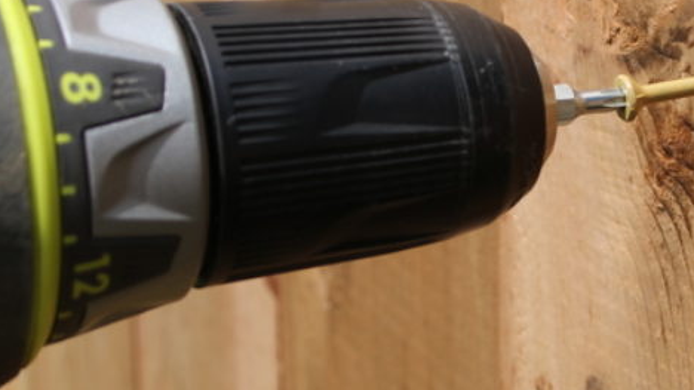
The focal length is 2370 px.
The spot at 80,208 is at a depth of 40.9 centimetres.
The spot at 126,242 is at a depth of 41.4 centimetres.
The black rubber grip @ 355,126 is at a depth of 42.0 centimetres.
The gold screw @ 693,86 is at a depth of 42.4 centimetres.
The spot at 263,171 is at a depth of 41.7 centimetres.
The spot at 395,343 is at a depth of 58.3 centimetres.
